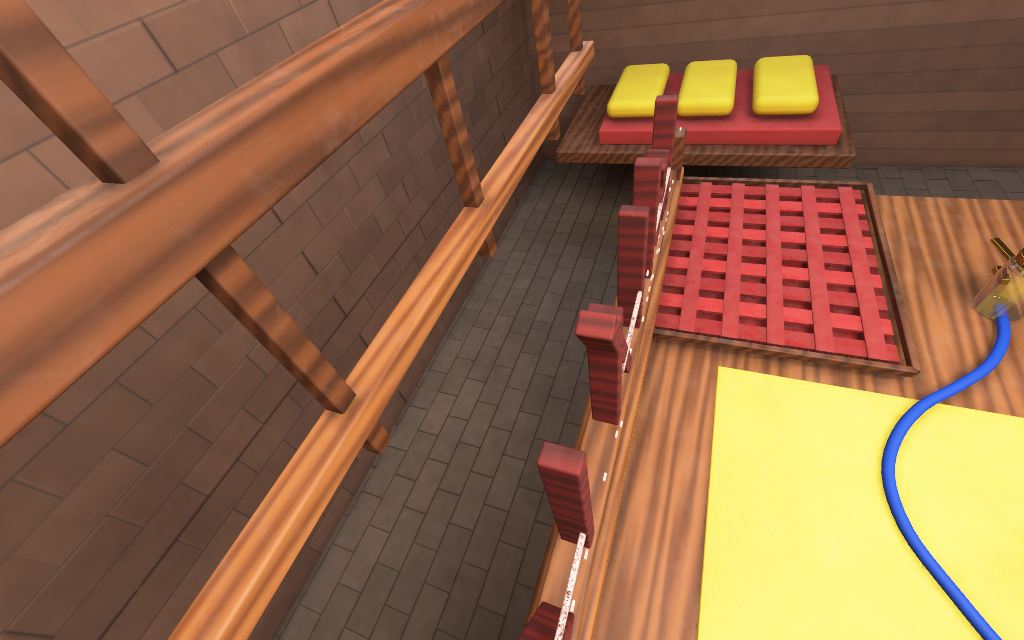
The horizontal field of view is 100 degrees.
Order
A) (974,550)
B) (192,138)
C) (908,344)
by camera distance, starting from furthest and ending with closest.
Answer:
(908,344) > (974,550) > (192,138)

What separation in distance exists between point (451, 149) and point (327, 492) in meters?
0.618

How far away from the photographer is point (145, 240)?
1.104 feet

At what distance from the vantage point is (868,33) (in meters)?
2.276

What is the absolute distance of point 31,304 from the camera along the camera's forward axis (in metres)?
0.282

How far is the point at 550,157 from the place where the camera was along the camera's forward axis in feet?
11.378

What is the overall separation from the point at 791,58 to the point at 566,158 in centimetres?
120.0

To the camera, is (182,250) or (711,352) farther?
(711,352)

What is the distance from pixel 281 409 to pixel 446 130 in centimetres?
113.7

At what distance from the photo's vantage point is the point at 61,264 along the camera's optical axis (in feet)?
0.962

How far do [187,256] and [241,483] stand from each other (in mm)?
1270

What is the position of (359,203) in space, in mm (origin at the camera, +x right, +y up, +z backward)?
(-584, 446, -1641)

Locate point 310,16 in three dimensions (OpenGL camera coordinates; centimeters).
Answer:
(-62.5, 94.1, -132.7)

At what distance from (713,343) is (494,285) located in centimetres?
160.5

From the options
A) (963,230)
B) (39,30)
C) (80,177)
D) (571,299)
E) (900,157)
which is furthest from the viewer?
(900,157)

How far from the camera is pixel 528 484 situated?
1776 mm

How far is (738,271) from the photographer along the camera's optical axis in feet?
4.356

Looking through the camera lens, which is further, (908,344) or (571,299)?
(571,299)

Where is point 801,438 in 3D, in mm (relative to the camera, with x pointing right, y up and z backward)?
(677, -277, -1002)

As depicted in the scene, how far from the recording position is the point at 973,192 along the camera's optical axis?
95.30 inches

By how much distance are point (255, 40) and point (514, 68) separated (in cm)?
190.2

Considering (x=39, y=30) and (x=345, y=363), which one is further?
(x=345, y=363)

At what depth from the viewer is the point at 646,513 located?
0.962 m
